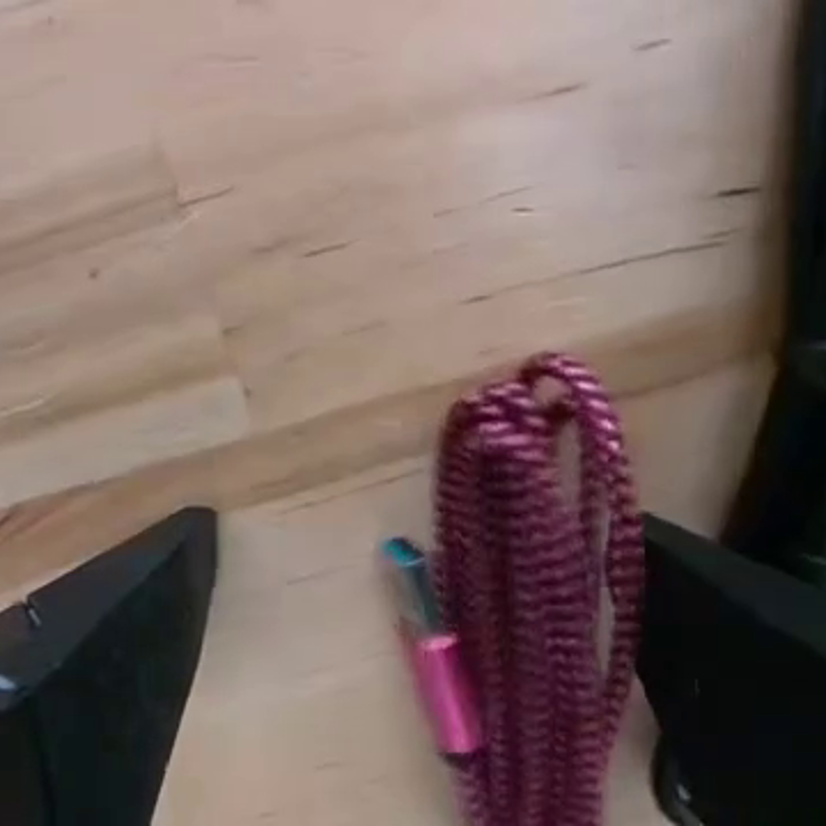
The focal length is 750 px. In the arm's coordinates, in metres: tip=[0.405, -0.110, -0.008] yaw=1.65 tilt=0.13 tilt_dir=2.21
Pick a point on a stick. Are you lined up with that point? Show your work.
Stick: at (446, 691)
Spot straight below the gripper: (423, 547)
Error right in the picture: about 0.003 m
Error up in the picture: about -0.021 m
Picture right, in the arm's axes = (cos(yaw), sin(yaw)) = (cos(1.65), sin(1.65)) = (-0.079, 0.997)
Picture up, in the arm's axes = (-sin(yaw), cos(yaw)) = (-0.997, -0.079)
Move = error right * picture right + error up * picture up = 0.003 * (-0.079, 0.997) + (-0.021) * (-0.997, -0.079) = (0.021, 0.005) m
Goal = tip + move = (0.405, -0.110) + (0.021, 0.005) = (0.426, -0.105) m
Length of the move = sqrt(0.021^2 + 0.005^2) = 0.022 m
Lined up (within 0.02 m)? 0.022 >= 0.02, so no
